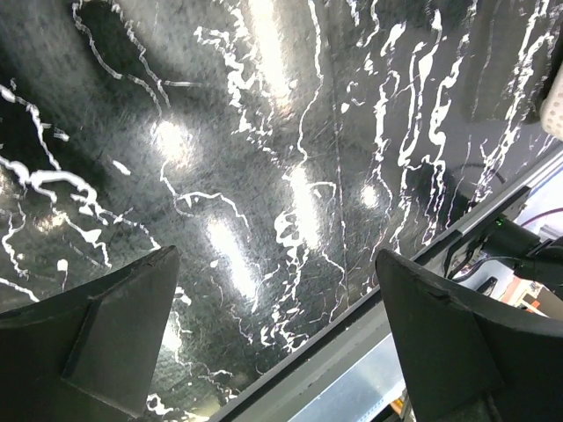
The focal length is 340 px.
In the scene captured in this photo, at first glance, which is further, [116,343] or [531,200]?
[531,200]

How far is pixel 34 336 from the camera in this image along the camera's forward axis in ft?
0.201

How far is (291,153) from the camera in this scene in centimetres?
22.1

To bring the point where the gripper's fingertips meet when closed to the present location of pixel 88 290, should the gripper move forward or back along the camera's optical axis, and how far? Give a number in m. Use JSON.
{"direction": "back", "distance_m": 0.057}

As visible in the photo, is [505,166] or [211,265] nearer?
[211,265]

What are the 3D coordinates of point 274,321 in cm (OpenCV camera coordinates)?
(-0.7, 10.1, 32.2)

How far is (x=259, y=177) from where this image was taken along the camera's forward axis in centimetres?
21.6

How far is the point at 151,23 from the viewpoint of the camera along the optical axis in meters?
0.139

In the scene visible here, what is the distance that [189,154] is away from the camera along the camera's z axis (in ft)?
0.591

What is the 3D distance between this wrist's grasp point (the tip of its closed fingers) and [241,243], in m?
0.094

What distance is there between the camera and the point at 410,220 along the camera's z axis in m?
0.376

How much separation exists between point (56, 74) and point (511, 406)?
6.71 inches

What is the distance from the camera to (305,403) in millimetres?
477

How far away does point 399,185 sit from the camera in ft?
1.057

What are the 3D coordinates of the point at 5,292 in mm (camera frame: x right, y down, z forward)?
(-132, 37, 162)

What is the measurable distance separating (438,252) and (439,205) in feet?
0.355

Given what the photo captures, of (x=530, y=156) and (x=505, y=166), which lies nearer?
(x=505, y=166)

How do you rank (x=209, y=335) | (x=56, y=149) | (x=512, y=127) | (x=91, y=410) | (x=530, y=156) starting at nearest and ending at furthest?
(x=91, y=410) < (x=56, y=149) < (x=209, y=335) < (x=512, y=127) < (x=530, y=156)

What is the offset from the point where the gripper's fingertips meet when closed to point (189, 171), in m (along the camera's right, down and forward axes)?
(-0.048, -0.042, 0.036)

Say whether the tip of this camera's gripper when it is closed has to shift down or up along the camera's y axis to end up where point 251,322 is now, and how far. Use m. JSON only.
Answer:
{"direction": "down", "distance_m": 0.075}

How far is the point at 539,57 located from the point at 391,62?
23.3cm

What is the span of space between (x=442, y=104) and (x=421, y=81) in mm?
45

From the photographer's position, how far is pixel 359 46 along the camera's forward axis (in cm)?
20.7

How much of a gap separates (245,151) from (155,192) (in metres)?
0.055

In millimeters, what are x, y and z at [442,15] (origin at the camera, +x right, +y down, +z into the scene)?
(111, -138, 234)

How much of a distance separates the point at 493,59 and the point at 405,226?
0.579 feet

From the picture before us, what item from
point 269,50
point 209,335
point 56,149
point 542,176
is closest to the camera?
point 56,149
